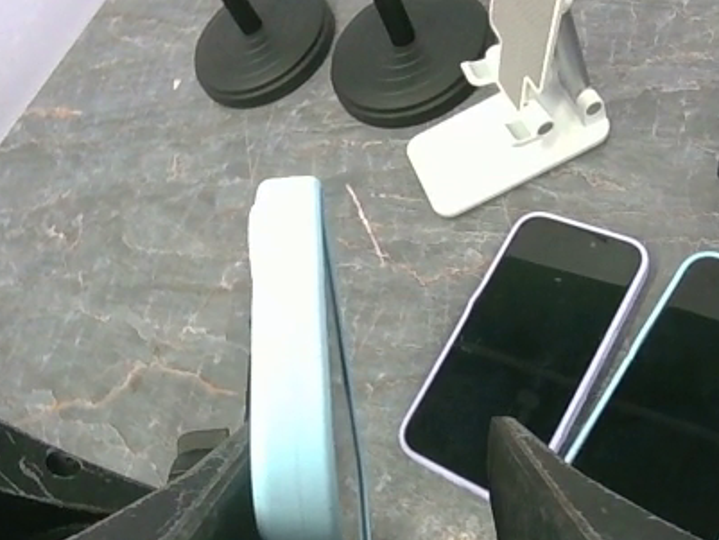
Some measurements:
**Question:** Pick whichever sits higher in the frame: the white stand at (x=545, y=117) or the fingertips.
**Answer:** the white stand at (x=545, y=117)

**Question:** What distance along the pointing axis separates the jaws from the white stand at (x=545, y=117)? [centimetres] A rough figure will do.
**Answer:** 24 centimetres

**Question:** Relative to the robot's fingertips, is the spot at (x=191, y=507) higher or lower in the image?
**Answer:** lower

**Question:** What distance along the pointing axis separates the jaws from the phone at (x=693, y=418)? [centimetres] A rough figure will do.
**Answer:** 9 centimetres

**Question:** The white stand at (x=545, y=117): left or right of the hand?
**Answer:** right

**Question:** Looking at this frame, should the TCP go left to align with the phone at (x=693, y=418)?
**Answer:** no

